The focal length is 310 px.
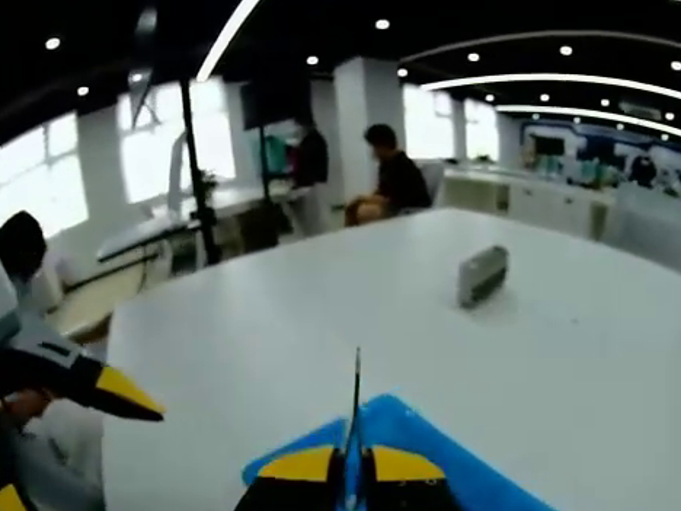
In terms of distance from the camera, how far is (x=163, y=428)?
23.9 cm

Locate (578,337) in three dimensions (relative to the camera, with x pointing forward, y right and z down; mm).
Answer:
(317, 322, 99)

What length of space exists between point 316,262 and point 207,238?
1.500ft

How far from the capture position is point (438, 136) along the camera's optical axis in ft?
16.060

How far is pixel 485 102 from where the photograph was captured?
5189 millimetres

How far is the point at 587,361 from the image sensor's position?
26.9cm

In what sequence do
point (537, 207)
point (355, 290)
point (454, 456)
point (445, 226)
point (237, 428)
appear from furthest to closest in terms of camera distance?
point (537, 207) → point (445, 226) → point (355, 290) → point (237, 428) → point (454, 456)

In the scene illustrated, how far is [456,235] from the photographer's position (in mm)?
794

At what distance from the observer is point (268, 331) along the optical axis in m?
0.411

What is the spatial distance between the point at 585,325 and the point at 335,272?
0.453m

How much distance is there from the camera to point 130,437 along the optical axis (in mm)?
221

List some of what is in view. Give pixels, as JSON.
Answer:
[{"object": "tweezers", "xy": [355, 398]}]

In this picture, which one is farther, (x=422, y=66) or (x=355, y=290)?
(x=422, y=66)

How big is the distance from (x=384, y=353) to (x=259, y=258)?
47.1 centimetres

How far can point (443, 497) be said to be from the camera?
0.191 feet

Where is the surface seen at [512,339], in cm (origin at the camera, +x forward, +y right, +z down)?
(33.7, 21.8, 10.1)

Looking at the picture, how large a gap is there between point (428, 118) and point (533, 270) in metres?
4.950

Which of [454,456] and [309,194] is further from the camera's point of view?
[309,194]
